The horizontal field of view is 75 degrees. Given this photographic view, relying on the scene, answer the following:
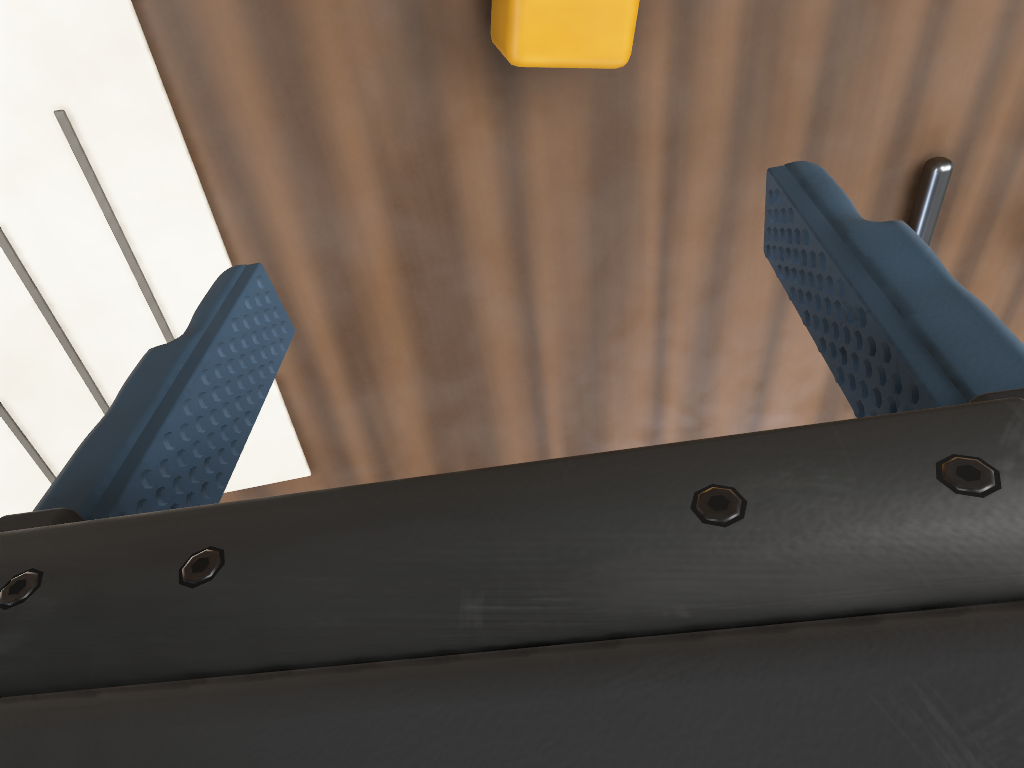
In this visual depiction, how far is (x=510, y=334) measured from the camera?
0.37 meters

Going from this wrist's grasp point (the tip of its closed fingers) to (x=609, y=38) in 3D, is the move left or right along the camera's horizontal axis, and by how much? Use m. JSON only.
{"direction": "right", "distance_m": 0.037}

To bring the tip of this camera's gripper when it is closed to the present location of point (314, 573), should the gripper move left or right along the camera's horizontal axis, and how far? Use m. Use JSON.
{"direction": "left", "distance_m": 0.018}

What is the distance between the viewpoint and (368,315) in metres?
0.34

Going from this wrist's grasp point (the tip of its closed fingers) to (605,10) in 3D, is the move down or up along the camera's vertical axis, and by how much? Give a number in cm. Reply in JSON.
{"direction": "up", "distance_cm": 10.7}

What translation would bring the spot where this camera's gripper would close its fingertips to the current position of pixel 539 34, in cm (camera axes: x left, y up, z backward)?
(-1.1, 9.8, -9.3)

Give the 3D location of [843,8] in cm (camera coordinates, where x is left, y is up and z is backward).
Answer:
(-14.9, 16.9, -29.9)

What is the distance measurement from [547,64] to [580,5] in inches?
0.89

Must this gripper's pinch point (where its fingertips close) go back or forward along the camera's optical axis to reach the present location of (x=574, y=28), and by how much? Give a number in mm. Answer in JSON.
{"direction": "forward", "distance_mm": 94}

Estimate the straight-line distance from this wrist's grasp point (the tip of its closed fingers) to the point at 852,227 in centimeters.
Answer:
6.9

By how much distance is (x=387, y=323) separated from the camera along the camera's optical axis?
35.1cm

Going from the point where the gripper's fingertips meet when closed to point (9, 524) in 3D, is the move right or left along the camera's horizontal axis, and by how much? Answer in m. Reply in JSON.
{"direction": "left", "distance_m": 0.069}

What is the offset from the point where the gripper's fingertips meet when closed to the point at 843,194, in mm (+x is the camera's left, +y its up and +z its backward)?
(-61, 6, 28)

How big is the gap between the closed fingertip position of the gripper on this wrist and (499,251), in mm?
192

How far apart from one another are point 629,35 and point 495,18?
53 millimetres

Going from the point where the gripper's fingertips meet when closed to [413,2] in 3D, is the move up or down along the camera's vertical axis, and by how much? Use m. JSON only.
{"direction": "up", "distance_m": 0.122}

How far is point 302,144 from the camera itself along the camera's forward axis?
28.7cm

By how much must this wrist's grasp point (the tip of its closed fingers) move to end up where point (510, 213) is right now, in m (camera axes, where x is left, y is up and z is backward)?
(0.000, 0.055, -0.177)

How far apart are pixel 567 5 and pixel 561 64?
0.02 m

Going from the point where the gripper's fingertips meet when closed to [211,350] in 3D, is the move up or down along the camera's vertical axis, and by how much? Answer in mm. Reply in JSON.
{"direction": "down", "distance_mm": 22}
